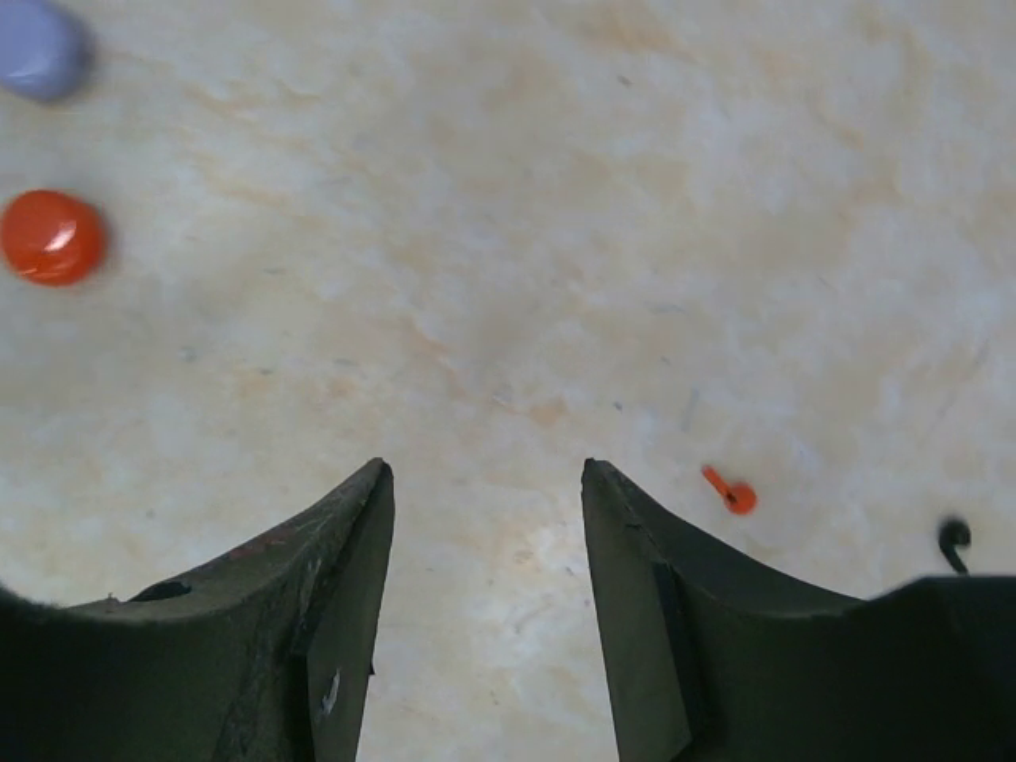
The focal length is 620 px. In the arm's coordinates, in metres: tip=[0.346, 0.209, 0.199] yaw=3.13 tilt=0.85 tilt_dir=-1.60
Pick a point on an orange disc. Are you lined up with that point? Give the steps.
Orange disc: pixel (51, 230)
Where the gripper would land, going straight down: (488, 417)
Error right in the image: about -0.220 m
Error up in the image: about 0.093 m
Image right, in the arm's axes = (cos(yaw), sin(yaw)) = (cos(3.13), sin(3.13)) = (-1.000, 0.012)
Image up, in the arm's axes = (-sin(yaw), cos(yaw)) = (-0.012, -1.000)
Move = error right * image right + error up * image up = -0.220 * (-1.000, 0.012) + 0.093 * (-0.012, -1.000) = (0.219, -0.096) m
New position = tip + move = (0.346, 0.209) + (0.219, -0.096) = (0.565, 0.113) m
Length of the move = sqrt(0.219^2 + (-0.096)^2) = 0.239 m
Lined up (within 0.02 m)? 0.239 >= 0.02, so no
